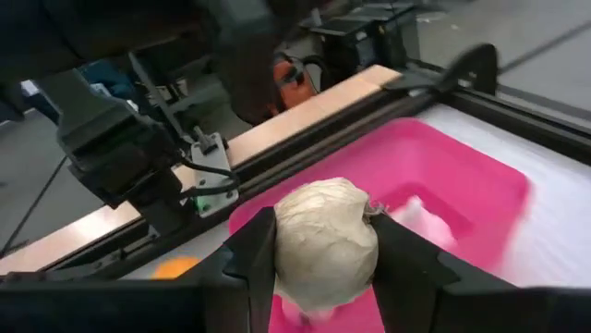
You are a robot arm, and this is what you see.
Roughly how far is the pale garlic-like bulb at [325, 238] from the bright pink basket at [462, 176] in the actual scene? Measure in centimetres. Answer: It comes to 18.8 cm.
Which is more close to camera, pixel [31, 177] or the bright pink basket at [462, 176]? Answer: The bright pink basket at [462, 176] is closer to the camera.
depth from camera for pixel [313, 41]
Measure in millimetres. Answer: Roughly 2088 mm from the viewpoint.
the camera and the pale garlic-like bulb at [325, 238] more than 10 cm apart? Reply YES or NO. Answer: NO.
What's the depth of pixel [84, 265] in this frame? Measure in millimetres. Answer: That's 344 mm.
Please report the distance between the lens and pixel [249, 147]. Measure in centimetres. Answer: That's 45.3 cm.
